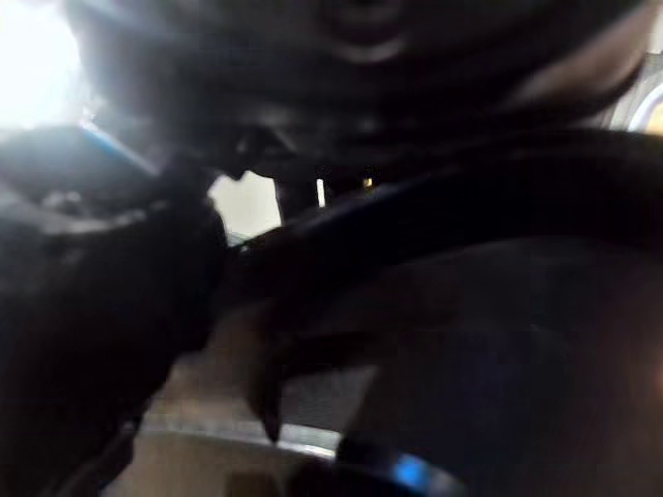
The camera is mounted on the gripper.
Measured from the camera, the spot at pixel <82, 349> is 3.1 cm away.
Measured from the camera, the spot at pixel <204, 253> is 4.2 cm away.
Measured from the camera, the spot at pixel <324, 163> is 6.8 cm away.
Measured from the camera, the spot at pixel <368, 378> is 5.7 cm away.
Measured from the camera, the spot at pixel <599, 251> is 5.2 cm away.
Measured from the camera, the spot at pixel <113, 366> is 3.2 cm away.
